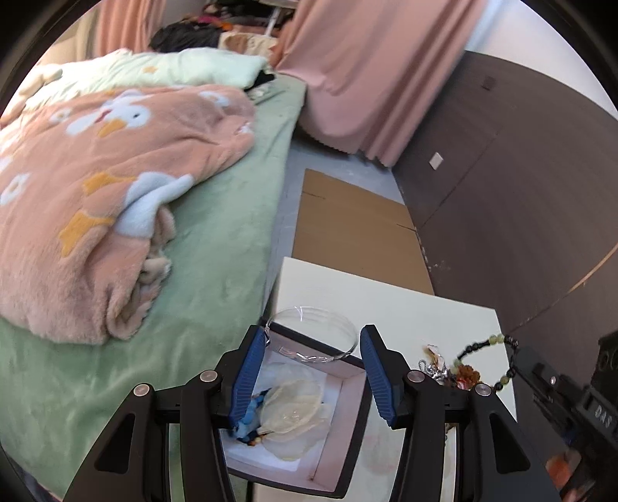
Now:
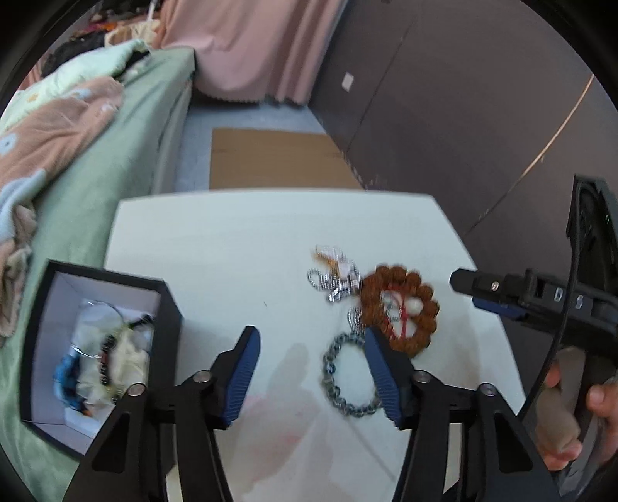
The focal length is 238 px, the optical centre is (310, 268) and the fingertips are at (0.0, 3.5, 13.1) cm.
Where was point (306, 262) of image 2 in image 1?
[417, 354]
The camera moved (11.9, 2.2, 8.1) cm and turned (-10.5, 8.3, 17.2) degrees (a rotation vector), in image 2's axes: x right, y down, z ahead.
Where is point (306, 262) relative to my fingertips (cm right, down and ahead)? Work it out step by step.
Match in image 1: (417, 354)
Lens distortion: too large to triangulate
Depth by eye ≈ 21.4 cm
Right of the camera = (x - centre x) · depth / focal length = (306 - 310) · 21.4 / 238 = -0.4 cm
Down from the camera = (y - centre y) · depth / focal length = (262 - 268) · 21.4 / 238 = -0.5 cm
From the fingertips = (right, down, depth) - fingertips = (-0.4, -0.5, 21.4) - (0.0, 3.5, 13.1) = (-0.4, -4.0, 8.3) cm
Is that point where the fingertips would close? no
